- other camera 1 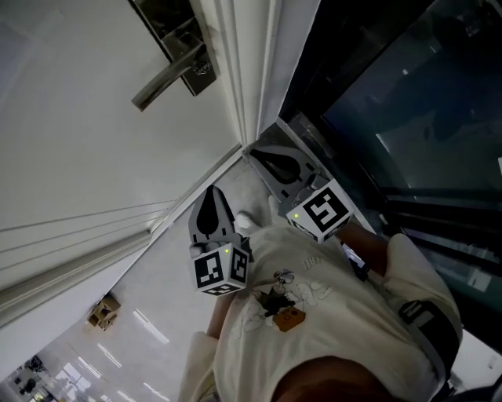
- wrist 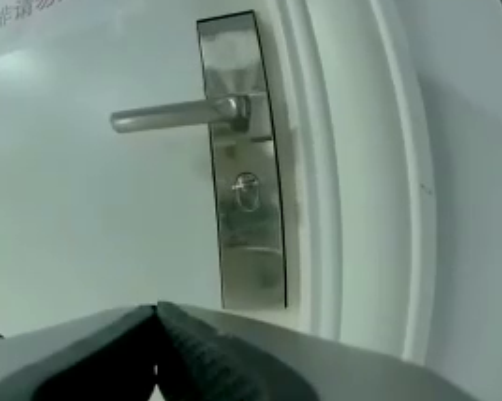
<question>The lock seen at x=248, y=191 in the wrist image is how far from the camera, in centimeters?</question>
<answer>about 30.2 centimetres</answer>
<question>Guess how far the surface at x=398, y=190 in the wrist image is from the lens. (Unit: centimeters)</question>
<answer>about 26.5 centimetres</answer>
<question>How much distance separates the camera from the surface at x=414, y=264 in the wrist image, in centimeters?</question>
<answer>about 26.5 centimetres</answer>
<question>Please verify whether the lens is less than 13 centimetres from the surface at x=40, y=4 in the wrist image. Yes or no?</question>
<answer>no</answer>
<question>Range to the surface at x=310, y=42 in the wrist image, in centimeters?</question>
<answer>about 27.5 centimetres</answer>
